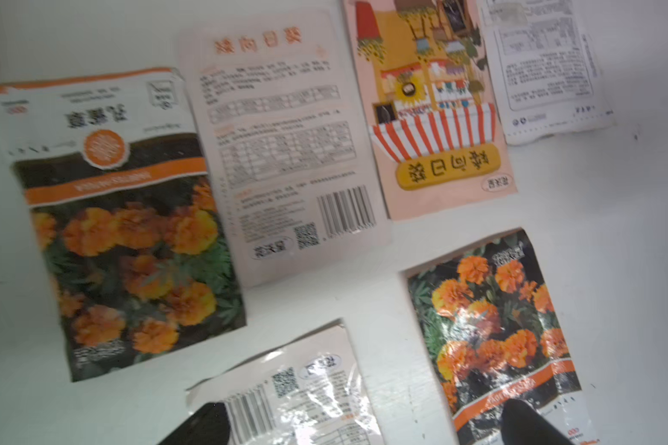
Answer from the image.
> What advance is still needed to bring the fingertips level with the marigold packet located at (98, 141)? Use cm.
approximately 13.5 cm
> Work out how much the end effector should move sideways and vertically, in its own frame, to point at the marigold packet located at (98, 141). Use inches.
6.8 in left; 2.5 in up
